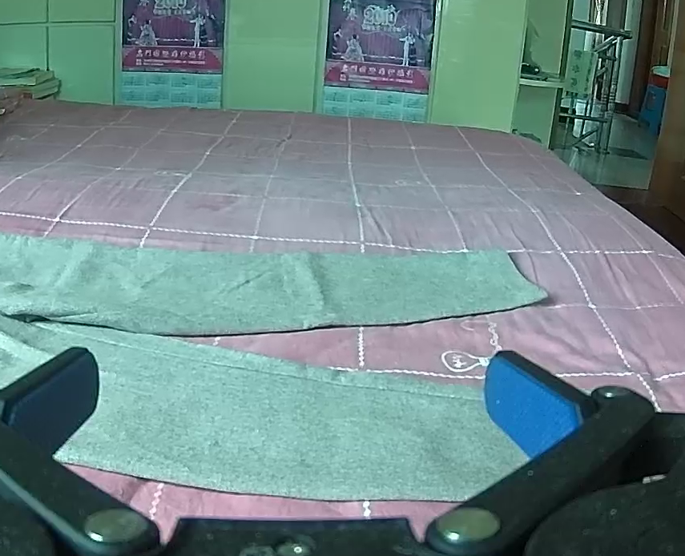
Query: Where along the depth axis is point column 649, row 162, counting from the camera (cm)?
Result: 391.4
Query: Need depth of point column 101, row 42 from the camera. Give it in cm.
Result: 190.1
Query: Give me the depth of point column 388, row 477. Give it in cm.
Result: 41.8
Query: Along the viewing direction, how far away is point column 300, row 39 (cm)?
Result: 195.6
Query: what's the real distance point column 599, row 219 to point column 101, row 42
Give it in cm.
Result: 178.1
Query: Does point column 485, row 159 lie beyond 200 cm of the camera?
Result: No.
